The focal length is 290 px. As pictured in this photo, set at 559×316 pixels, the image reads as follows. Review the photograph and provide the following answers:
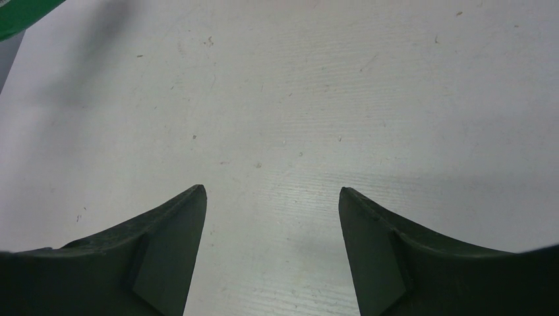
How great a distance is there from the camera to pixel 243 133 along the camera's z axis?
0.298 meters

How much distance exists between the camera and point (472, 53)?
0.742ft

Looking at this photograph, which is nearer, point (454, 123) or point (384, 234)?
point (384, 234)

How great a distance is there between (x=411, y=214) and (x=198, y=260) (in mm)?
197

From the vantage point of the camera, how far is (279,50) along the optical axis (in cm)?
30.9

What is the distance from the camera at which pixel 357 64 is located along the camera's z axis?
0.870 ft

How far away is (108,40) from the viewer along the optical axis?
46.0 cm

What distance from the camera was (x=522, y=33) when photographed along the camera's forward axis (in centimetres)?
21.5

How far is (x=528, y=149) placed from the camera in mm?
194

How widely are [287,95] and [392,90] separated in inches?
3.88

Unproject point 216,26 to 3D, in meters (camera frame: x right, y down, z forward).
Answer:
(-0.077, -0.166, 0.361)

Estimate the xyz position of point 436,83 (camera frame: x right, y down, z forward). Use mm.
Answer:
(130, -61, 231)

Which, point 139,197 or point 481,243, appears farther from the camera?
point 139,197

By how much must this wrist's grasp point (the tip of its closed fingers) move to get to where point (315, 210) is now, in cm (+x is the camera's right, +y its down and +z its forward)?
(3.5, 2.7, 9.5)

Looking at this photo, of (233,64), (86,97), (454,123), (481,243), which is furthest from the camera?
(86,97)

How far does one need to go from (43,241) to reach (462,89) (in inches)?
20.54

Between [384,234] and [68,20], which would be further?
[68,20]

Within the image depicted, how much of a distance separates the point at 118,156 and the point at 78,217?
3.81 inches

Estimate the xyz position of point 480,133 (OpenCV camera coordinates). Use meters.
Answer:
(0.150, -0.018, 0.209)

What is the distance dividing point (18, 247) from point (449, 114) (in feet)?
1.851

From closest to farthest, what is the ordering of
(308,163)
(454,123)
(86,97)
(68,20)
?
1. (454,123)
2. (308,163)
3. (86,97)
4. (68,20)

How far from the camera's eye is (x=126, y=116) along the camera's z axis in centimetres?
38.6

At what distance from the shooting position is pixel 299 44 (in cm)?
30.0

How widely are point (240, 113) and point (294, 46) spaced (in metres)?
0.091

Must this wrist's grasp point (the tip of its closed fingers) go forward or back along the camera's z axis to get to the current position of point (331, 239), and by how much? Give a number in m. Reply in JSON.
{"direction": "forward", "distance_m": 0.082}

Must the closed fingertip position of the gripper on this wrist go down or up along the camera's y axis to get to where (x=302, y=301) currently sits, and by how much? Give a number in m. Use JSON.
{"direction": "down", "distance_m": 0.097}

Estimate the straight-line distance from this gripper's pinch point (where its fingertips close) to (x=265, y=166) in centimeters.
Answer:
12.7
